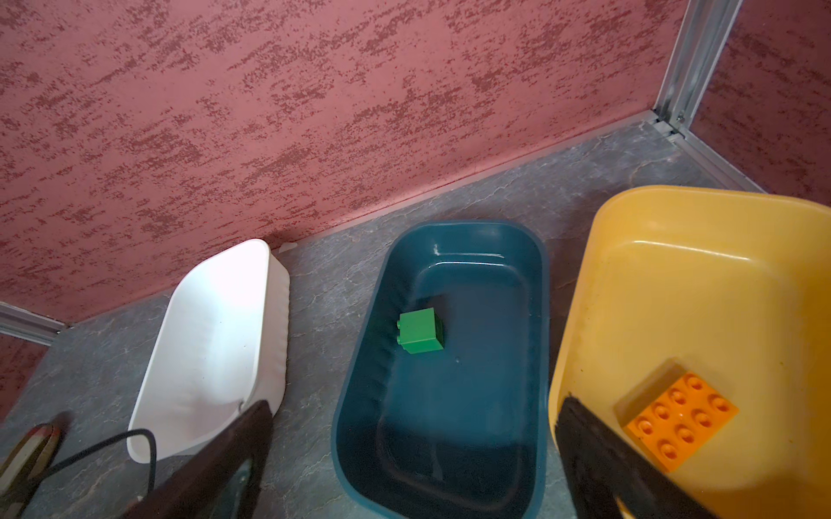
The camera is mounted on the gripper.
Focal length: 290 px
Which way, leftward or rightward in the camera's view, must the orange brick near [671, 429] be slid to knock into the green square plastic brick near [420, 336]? leftward
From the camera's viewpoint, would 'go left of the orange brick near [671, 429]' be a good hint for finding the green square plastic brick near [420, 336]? yes
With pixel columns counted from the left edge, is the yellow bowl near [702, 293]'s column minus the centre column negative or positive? positive
